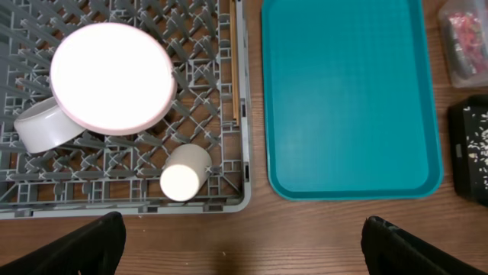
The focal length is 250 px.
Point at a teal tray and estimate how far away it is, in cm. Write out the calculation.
Pixel: (353, 148)
Edges: (265, 101), (432, 96)
Size in the image = sqrt((432 - 265)**2 + (101 - 96)**2) = 167 px
True size ~ 30.4 cm
Distance from the camera = focal length * true size / size in the image = 250 * 30.4 / 167 = 45.5 cm
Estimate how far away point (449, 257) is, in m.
0.06
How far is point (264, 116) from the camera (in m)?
0.47
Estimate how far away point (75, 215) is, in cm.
36.1
